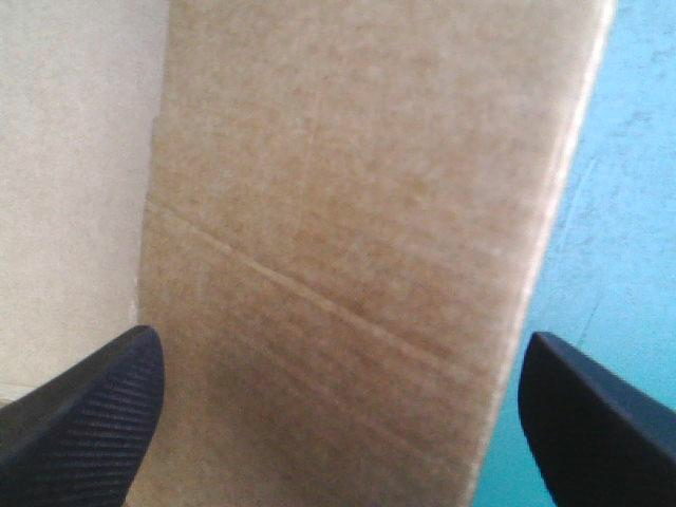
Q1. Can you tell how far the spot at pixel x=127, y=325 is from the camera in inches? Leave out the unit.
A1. 7.5

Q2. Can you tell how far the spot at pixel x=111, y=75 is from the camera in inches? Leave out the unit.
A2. 6.8

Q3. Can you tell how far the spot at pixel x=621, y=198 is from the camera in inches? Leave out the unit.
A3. 7.1

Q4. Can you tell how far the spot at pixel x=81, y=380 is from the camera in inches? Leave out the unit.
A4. 3.6

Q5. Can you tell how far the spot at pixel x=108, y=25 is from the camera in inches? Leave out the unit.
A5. 6.7

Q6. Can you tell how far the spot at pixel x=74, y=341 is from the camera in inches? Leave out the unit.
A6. 7.6

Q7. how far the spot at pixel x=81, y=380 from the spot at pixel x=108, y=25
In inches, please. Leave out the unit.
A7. 4.9

